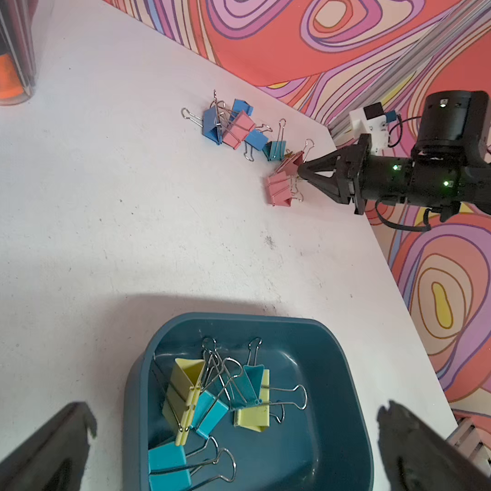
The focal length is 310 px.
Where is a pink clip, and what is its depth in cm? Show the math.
Pixel: (241, 125)
Endpoints: (227, 143), (248, 116)
Span in pixels = √((248 − 227)² + (143 − 116)²) = 34 px
Actual span ≈ 5.1 cm
Distance = focal length × actual span / span in pixels = 310 × 5.1 / 34 = 46.5 cm
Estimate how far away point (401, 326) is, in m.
0.611
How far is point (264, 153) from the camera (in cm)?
57.4
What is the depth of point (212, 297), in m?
0.354
